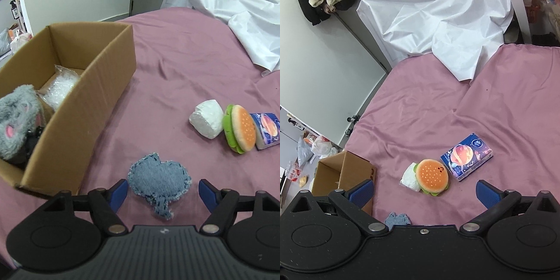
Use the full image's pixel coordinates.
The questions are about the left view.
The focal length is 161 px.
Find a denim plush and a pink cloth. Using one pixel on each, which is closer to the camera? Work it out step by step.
Denim plush: pixel (159, 183), depth ≈ 15.2 cm
Pink cloth: pixel (187, 75), depth ≈ 24.1 cm
Compare the depths: 15.2 < 24.1
Answer: denim plush
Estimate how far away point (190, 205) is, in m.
0.162
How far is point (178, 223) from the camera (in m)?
0.152
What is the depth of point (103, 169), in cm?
17.1
